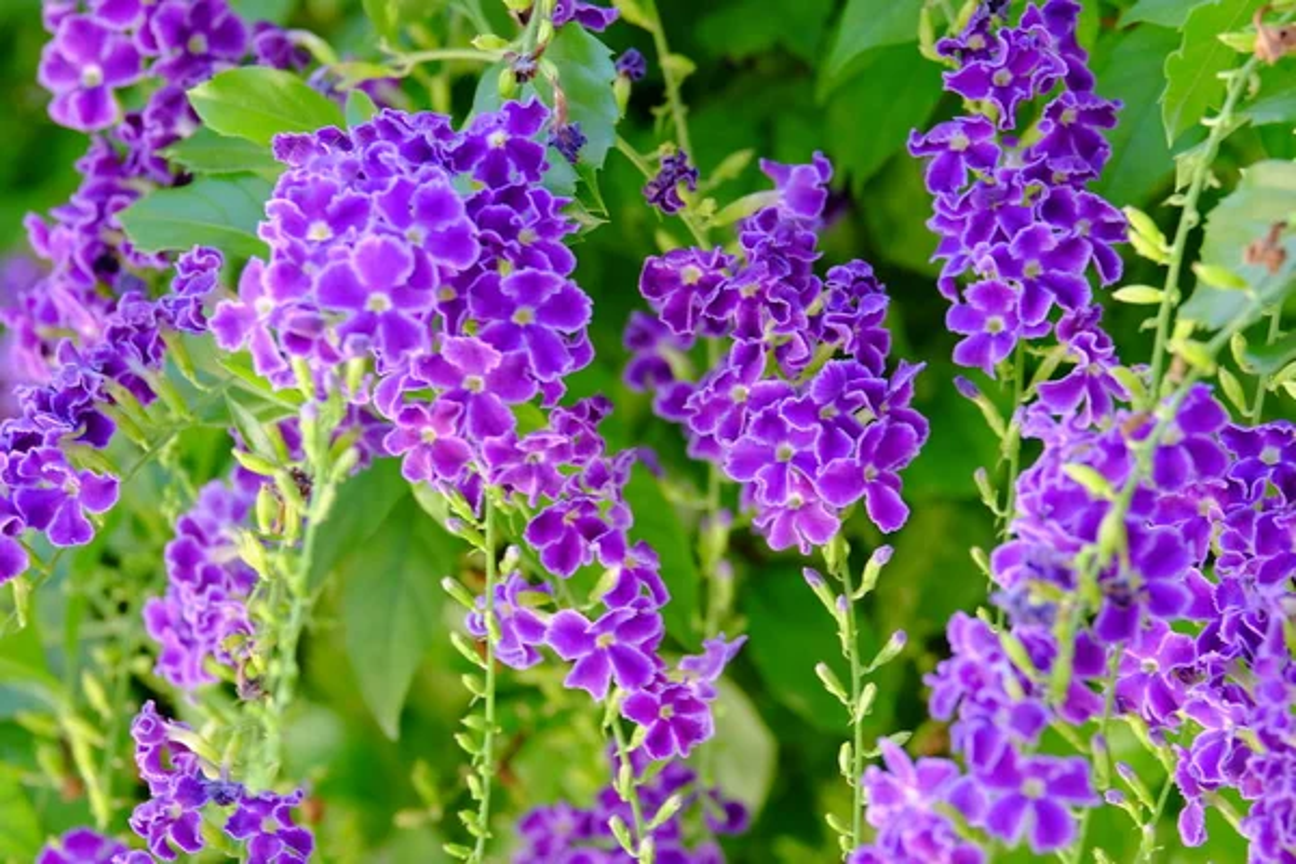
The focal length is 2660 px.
1. How far off is the bunch of purple flowers at <783, 368> from whoever took this picture?
(a) 202 mm
(b) 386 mm
b
2. depth from camera for the green stem at <1191, 223>
(a) 347 mm
(b) 182 mm
a
3. Report the depth value at the flower cluster at <465, 361>.
(a) 162 mm
(b) 354 mm
b
4. What's the camera's distance to the dark purple flower at <608, 649>?
(a) 111 mm
(b) 702 mm
(c) 205 mm
(d) 380 mm
d
5. What's the range from the camera to the green leaf at <394, 605>?
(a) 227 mm
(b) 951 mm
(c) 464 mm
c
6. How far away does the surface at <1273, 525> sit from the point where this was shot?
(a) 559 mm
(b) 1355 mm
(c) 870 mm
(d) 359 mm
d
